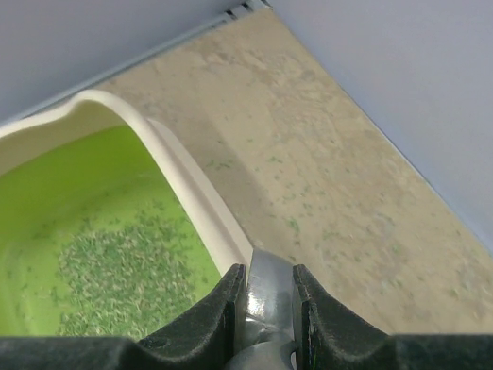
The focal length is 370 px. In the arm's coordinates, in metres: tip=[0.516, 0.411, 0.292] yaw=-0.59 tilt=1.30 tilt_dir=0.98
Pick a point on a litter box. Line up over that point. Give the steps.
Litter box: at (98, 230)
Going straight down, the gripper lands at: (271, 345)
Error right in the picture ≈ -0.206 m
Error up in the picture ≈ 0.131 m
Picture right, in the arm's axes = (cos(yaw), sin(yaw)) = (cos(-0.59), sin(-0.59)) = (0.831, -0.556)
Picture up, in the arm's axes = (-sin(yaw), cos(yaw)) = (0.556, 0.831)
Move = error right · picture right + error up · picture up = -0.206 · (0.831, -0.556) + 0.131 · (0.556, 0.831) = (-0.098, 0.223) m
New position = tip + move = (0.516, 0.411) + (-0.098, 0.223) = (0.418, 0.634) m
Length of the move = √((-0.098)² + 0.223²) = 0.244 m
Already lined up (within 0.02 m)? 0.244 ≥ 0.02, so no
